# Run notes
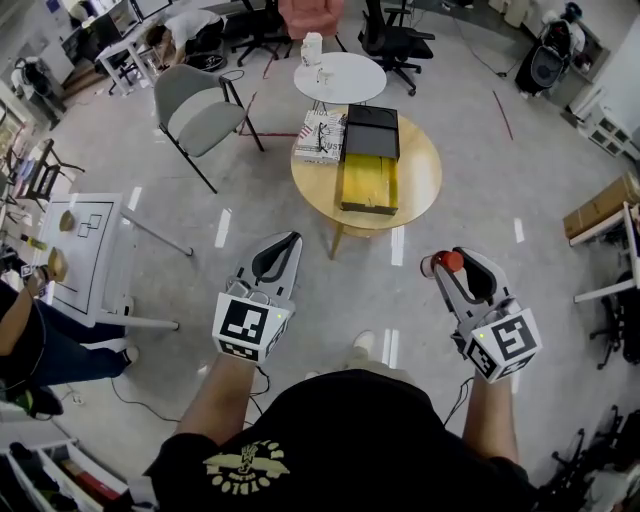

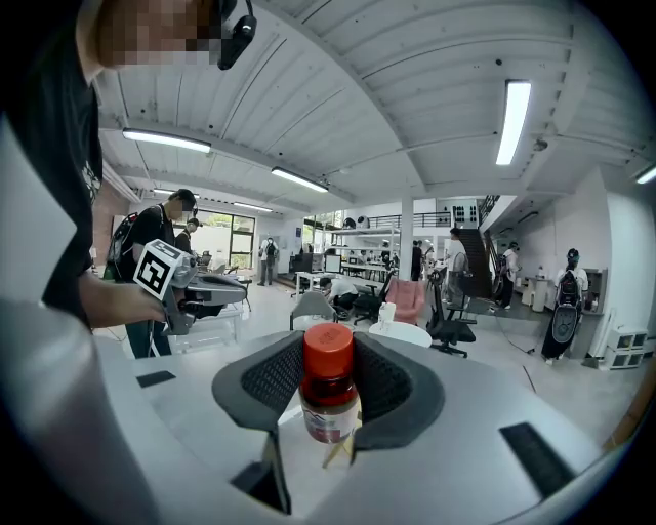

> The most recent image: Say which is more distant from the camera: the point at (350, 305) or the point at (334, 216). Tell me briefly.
That's the point at (334, 216).
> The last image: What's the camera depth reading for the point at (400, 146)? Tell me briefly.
Around 1.67 m.
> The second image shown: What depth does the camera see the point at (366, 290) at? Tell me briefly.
Approximately 3.13 m.
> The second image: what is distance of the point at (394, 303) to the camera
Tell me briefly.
Around 2.65 m.
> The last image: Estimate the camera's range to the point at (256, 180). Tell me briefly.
Looks like 3.39 m.
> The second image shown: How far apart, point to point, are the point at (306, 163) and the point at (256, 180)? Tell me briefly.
1.53 m or so.
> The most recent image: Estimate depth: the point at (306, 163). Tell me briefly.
2.66 m.
